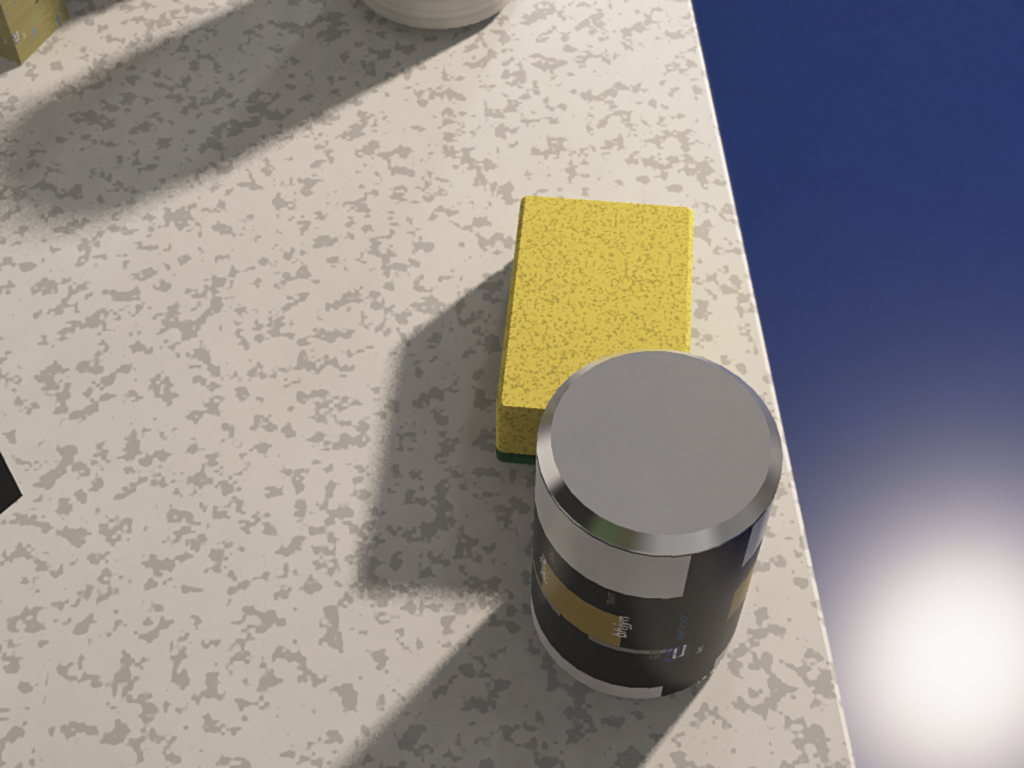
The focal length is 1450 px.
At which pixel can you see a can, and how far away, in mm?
(649,518), 418 mm

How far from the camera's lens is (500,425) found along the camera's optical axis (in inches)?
21.22

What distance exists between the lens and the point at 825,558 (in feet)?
5.113

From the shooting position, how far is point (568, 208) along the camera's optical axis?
58.8 cm

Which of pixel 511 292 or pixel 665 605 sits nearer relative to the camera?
pixel 665 605

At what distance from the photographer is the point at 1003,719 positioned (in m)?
1.453

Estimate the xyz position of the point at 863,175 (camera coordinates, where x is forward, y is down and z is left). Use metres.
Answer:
(1.889, -0.271, -0.457)

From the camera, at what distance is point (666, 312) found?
0.557m

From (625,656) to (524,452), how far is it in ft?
0.347

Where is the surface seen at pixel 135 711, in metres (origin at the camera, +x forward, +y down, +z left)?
(0.499, 0.113, 0.129)

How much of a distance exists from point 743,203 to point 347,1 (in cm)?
120.4

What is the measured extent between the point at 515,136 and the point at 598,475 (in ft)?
0.903

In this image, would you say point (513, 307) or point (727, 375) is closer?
point (727, 375)

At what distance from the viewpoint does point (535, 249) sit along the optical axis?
0.575m

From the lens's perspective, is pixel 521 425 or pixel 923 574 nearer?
pixel 521 425

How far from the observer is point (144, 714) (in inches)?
19.64

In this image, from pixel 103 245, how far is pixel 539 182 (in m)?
0.191

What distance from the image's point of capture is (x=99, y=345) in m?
0.591
